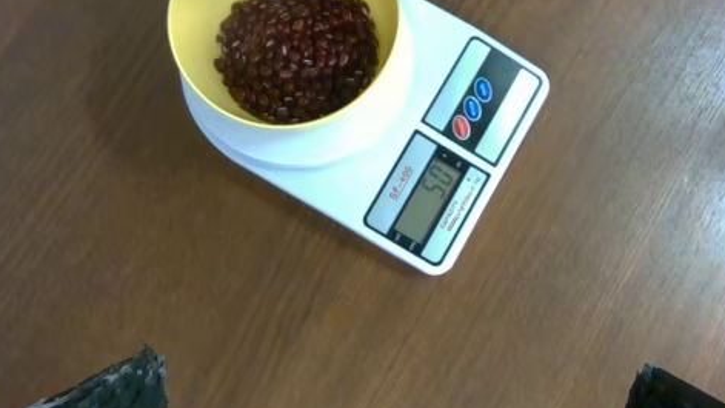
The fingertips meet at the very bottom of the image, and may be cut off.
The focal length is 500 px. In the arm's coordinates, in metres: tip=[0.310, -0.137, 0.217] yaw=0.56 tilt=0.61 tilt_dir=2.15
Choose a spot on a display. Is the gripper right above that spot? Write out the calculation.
Display: pixel (439, 180)
Going straight down, the gripper lands at: (406, 319)
Gap right in the image ≈ 0.021 m
Gap up in the image ≈ 0.086 m
Image right, in the arm's axes = (cos(yaw), sin(yaw)) = (cos(0.56), sin(0.56)) = (0.847, 0.531)
Image up, in the arm's axes = (-sin(yaw), cos(yaw)) = (-0.531, 0.847)
Move = gap right · image right + gap up · image up = 0.021 · (0.847, 0.531) + 0.086 · (-0.531, 0.847) = (-0.028, 0.084) m
Target = tip + move = (0.310, -0.137) + (-0.028, 0.084) = (0.282, -0.053) m
Length of the move = √((-0.028)² + 0.084²) = 0.089 m
Lined up (within 0.02 m)? 0.089 ≥ 0.02, so no
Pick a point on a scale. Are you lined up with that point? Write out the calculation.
Scale: pixel (397, 171)
Going straight down, the gripper lands at: (406, 319)
Gap right in the image ≈ -0.006 m
Gap up in the image ≈ 0.091 m
Image right, in the arm's axes = (cos(yaw), sin(yaw)) = (cos(0.56), sin(0.56)) = (0.847, 0.531)
Image up, in the arm's axes = (-sin(yaw), cos(yaw)) = (-0.531, 0.847)
Move = gap right · image right + gap up · image up = -0.006 · (0.847, 0.531) + 0.091 · (-0.531, 0.847) = (-0.053, 0.074) m
Target = tip + move = (0.310, -0.137) + (-0.053, 0.074) = (0.257, -0.063) m
Length of the move = √((-0.053)² + 0.074²) = 0.091 m
Lined up (within 0.02 m)? 0.091 ≥ 0.02, so no
